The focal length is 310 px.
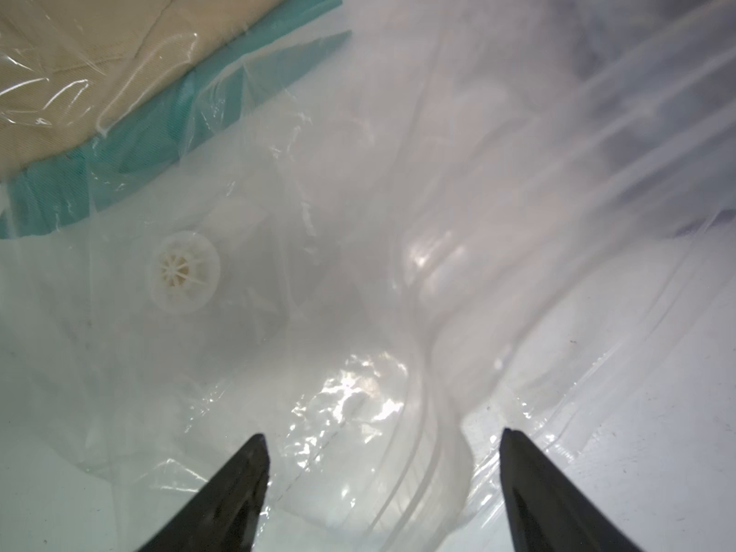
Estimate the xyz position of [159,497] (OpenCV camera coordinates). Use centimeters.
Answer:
(-13.8, 13.9, 21.9)

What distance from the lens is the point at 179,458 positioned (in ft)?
0.721

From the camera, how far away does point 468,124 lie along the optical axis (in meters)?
0.208

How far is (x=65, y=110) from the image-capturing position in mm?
200

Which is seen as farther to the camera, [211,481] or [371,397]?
[371,397]

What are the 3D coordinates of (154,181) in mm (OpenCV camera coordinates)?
(-157, -66, 241)

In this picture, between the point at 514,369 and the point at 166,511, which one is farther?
the point at 166,511

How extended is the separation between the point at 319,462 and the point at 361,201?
0.165 m

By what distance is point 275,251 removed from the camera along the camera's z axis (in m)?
0.222

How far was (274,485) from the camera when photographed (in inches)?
8.20

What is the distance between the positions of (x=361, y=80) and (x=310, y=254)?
12.4 cm

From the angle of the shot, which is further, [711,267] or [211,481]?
[711,267]

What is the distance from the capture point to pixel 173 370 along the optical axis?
225 mm

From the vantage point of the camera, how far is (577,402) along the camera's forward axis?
7.28 inches

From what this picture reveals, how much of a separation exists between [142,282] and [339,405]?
0.537ft

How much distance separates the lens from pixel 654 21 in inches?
7.66

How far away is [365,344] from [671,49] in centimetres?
27.8
